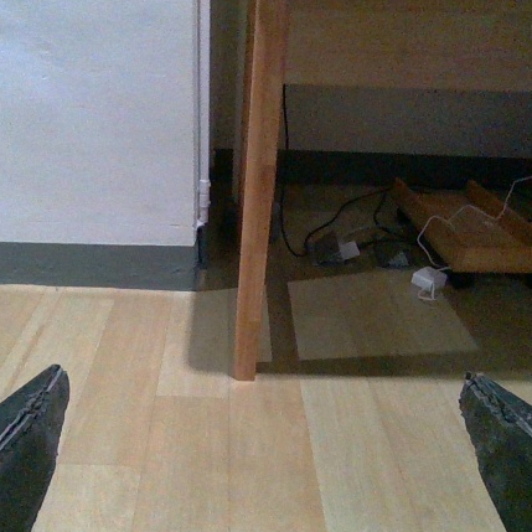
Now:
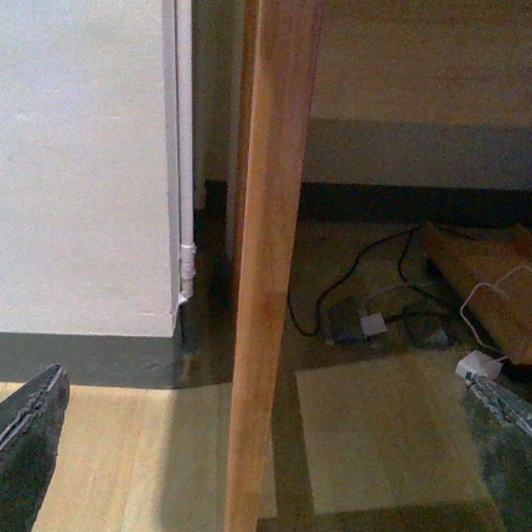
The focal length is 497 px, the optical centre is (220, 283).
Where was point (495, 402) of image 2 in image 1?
on the gripper
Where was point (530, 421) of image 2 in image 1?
on the gripper
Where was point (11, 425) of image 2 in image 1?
on the gripper
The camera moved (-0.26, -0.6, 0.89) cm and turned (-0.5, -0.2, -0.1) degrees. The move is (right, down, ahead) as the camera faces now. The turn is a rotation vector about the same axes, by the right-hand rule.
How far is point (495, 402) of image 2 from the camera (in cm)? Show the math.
In image 1: it moves with the camera, so can't triangulate
Depth ≈ 9.1 cm
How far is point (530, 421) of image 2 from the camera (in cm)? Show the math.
In image 1: it moves with the camera, so can't triangulate
Depth ≈ 8.4 cm
